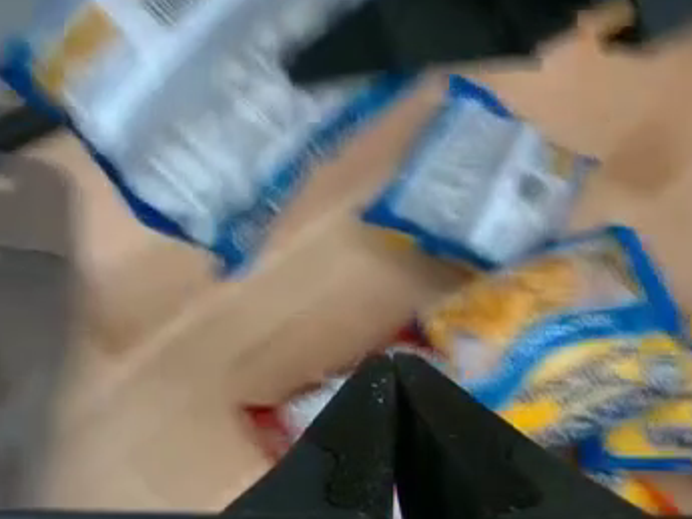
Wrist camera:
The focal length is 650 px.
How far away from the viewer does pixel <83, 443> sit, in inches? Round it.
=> 13 in
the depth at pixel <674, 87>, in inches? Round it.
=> 22 in
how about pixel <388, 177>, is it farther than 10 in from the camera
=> yep
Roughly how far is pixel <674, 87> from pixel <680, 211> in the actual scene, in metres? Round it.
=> 0.13 m
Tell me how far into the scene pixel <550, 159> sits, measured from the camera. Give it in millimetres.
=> 443 mm
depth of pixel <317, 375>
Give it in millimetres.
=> 371 mm
